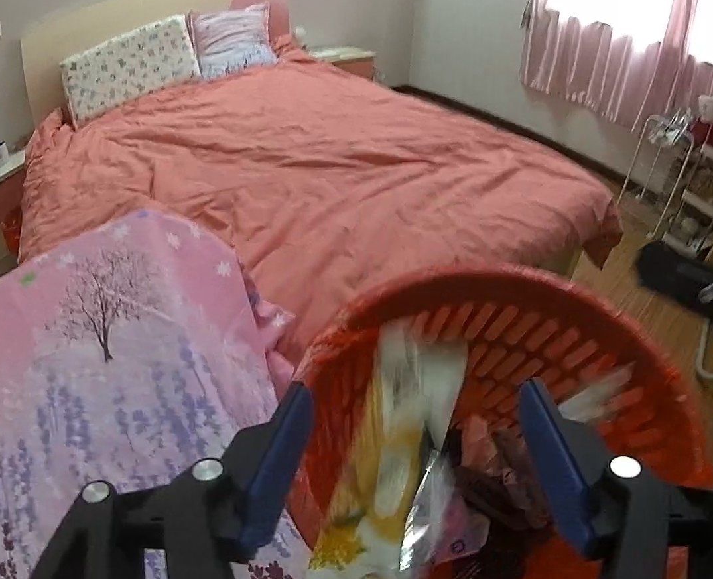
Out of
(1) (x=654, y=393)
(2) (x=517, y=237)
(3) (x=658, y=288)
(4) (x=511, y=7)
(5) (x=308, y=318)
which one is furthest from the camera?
(4) (x=511, y=7)

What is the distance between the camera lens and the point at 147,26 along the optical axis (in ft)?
4.782

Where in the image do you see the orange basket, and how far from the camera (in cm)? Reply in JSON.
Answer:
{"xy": [652, 429], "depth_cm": 23.0}

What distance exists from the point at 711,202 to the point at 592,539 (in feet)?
6.361

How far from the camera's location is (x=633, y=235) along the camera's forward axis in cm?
155.6

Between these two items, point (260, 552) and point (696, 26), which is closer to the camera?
point (260, 552)

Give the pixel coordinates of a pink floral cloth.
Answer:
(56, 389)

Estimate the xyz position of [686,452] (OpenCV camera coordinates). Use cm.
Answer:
(21.0, 10.9, 18.4)

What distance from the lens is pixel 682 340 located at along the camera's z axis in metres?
1.100

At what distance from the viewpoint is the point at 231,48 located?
5.667 ft

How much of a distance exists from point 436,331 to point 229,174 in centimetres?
81.3

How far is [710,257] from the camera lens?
121.1 centimetres

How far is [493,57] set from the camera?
2.212m

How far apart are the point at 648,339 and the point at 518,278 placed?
113 millimetres

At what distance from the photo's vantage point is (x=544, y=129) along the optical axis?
218.7cm

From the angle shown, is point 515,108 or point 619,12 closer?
point 619,12

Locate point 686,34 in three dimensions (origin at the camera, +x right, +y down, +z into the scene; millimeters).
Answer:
(1468, -1217, 1135)

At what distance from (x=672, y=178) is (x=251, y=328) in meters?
2.070

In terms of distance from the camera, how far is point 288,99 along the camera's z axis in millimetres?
1398
